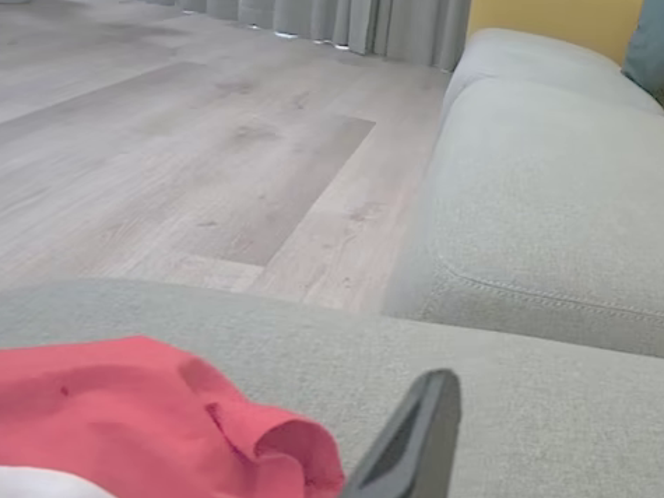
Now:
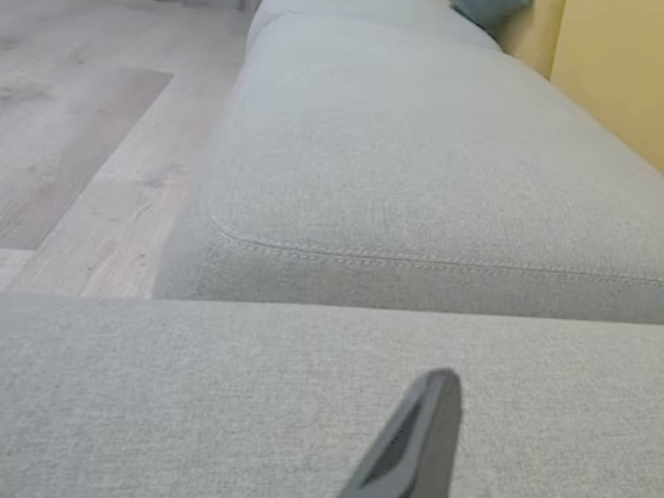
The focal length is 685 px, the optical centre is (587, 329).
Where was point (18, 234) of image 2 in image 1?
[251, 252]
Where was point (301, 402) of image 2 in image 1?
[534, 410]
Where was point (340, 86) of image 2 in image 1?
[534, 148]
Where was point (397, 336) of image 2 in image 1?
[597, 368]
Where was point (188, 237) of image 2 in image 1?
[417, 270]
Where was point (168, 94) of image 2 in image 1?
[369, 139]
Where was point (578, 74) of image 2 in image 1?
out of view
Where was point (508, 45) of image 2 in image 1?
out of view
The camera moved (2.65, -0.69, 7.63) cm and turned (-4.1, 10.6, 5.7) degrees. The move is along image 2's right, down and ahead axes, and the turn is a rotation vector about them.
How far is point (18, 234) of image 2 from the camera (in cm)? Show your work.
Same point in image 1: (251, 252)
Lens distortion: too large to triangulate
Estimated depth ≈ 102.7 cm
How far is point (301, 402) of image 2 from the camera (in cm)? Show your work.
Same point in image 1: (534, 410)
Lens distortion: small
Corrected for the turn = (534, 410) rotated by (4.1, -10.6, -5.7) degrees = (410, 374)
Parallax in x = 410 - 301 = 109 px
Pixels from centre = 410 - 587 = -177 px
Depth = (focal length * move right - pixels from centre * move ahead) / parallax = (685 * 2.65 - (-177) * 7.63) / 109 = (1815.25 - (-1350.51)) / 109 = 3165.76 / 109 = 29.0 cm
